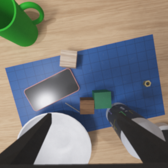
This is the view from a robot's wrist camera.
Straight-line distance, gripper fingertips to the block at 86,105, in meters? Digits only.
0.089
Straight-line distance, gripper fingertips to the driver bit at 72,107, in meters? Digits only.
0.125
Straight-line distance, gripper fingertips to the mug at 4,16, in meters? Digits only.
0.288
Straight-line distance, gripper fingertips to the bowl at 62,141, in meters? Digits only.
0.181
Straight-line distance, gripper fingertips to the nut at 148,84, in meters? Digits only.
0.223
